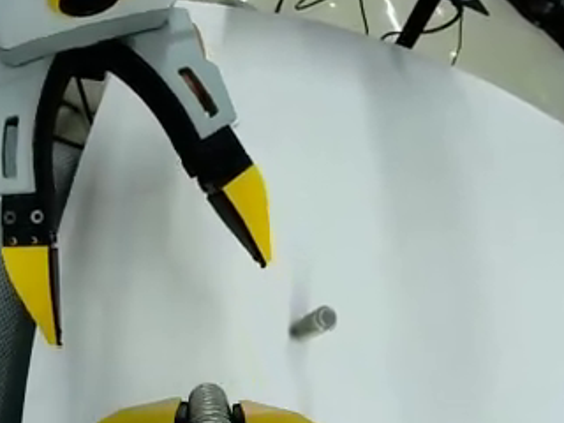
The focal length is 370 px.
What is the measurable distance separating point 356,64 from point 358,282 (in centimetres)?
28.1

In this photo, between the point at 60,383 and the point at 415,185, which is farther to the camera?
the point at 415,185

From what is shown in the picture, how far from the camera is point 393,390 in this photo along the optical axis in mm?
268

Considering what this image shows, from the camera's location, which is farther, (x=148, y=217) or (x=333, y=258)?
(x=333, y=258)

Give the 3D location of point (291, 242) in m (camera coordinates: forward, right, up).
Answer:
(0.302, 0.008, -0.025)

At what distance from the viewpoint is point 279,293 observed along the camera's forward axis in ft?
0.917

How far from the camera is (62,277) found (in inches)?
9.39

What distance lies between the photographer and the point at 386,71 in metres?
0.452

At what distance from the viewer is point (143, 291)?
9.91 inches

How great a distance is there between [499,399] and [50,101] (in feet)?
1.380

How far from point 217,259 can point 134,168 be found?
107 mm

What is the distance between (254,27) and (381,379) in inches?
16.12

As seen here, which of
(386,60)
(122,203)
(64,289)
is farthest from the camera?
(386,60)

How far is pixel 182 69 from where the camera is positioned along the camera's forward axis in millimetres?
154

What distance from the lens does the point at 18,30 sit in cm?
8.2

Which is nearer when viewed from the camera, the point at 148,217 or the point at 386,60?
the point at 148,217

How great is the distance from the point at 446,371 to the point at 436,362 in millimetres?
15

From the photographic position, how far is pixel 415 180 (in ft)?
1.225

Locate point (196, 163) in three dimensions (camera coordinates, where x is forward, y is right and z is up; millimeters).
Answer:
(163, -38, 22)

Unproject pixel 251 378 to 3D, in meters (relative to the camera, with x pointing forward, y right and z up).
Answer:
(0.244, -0.018, -0.117)

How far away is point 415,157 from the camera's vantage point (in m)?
0.389

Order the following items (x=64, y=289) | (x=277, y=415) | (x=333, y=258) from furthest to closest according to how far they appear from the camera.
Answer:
(x=333, y=258), (x=64, y=289), (x=277, y=415)

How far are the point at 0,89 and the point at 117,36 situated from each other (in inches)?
2.08
